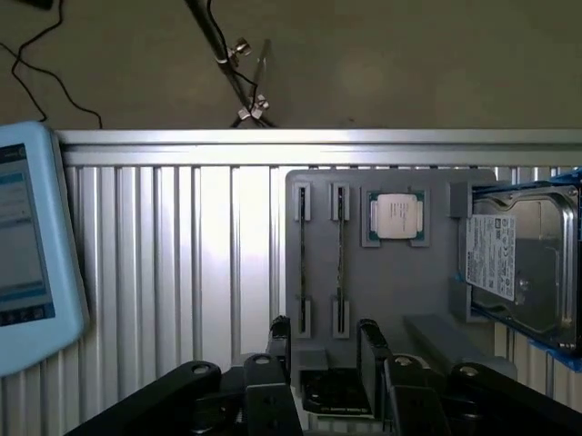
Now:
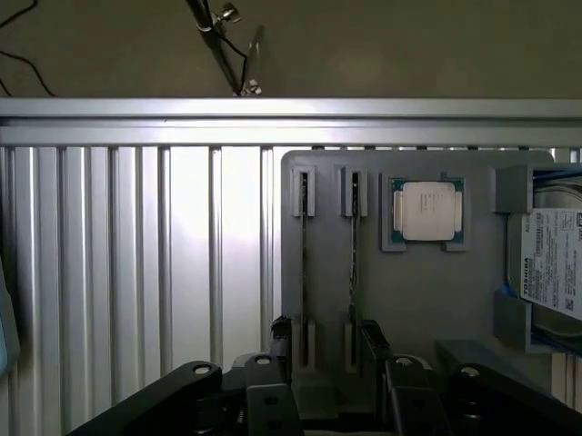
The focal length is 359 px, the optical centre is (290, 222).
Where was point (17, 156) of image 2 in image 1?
[84, 174]
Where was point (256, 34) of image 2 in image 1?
[263, 48]
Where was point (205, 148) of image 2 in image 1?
[227, 167]
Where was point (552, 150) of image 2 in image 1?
[495, 168]
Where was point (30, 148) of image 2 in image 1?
[94, 168]
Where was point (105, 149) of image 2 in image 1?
[150, 168]
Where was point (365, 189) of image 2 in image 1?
[347, 200]
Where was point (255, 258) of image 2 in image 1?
[265, 252]
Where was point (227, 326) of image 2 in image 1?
[244, 304]
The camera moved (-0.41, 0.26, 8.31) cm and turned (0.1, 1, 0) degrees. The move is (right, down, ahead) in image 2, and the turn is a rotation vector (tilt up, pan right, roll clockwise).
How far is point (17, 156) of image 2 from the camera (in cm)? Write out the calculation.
Same point in image 1: (84, 174)
Lens distortion: small
Without the rotation = (84, 174) rotated by (-0.1, -1, 0) degrees = (76, 174)
Shift in x = 76 − 17 = 59 px
Pixels from centre = 76 − 290 = -214 px
Depth = (focal length × move right − pixels from centre × move ahead) ÷ shift = (359 × (-0.41) − (-214) × 8.31) ÷ 59 = (-147.19 − (-1778.34)) ÷ 59 = 1631.15 ÷ 59 = 27.6 cm
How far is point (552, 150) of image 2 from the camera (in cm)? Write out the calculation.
Same point in image 1: (495, 168)
Lens distortion: small
Without the rotation = (495, 168) rotated by (-0.1, -1, 0) degrees = (487, 169)
Shift in x = 487 − 552 = -65 px
Pixels from centre = 487 − 290 = 197 px
Depth = (focal length × move right − pixels from centre × move ahead) ÷ shift = (359 × (-0.41) − 197 × 8.31) ÷ (-65) = (-147.19 − 1637.07) ÷ (-65) = -1784.26 ÷ (-65) = 27.5 cm
